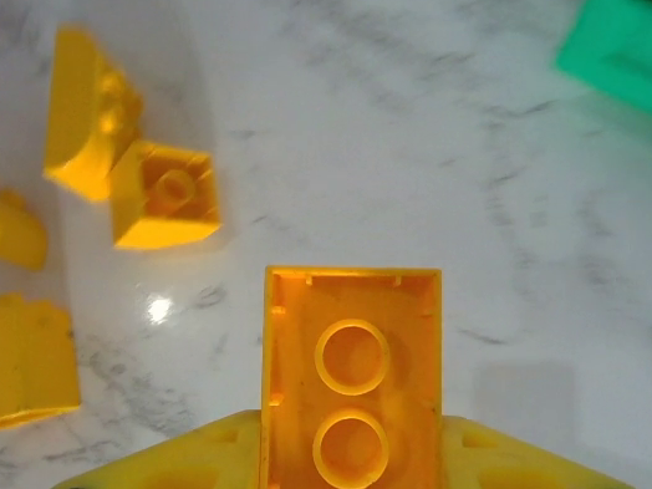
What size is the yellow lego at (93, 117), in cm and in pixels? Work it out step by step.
Physical span ≈ 5.7 cm
Edges: (86, 197), (100, 52)
Span in pixels = √((100 - 86)² + (197 - 52)²) = 146 px
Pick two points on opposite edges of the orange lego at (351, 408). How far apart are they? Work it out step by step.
Physical span ≈ 3.0 cm
Edges: (262, 407), (439, 409)
Span in pixels = √((439 - 262)² + (409 - 407)²) = 177 px
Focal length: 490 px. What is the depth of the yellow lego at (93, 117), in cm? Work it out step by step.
Distance = focal length × physical span / span in pixels = 490 × 5.7 / 146 = 19.1 cm
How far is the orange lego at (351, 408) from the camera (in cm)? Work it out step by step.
Distance = focal length × physical span / span in pixels = 490 × 3.0 / 177 = 8.3 cm
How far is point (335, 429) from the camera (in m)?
0.085
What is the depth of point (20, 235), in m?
0.188
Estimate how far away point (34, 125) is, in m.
0.220
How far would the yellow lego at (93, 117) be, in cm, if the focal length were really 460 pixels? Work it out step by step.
Distance = focal length × physical span / span in pixels = 460 × 5.7 / 146 = 18.0 cm
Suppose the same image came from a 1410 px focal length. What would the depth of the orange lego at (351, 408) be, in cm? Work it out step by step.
Distance = focal length × physical span / span in pixels = 1410 × 3.0 / 177 = 23.9 cm
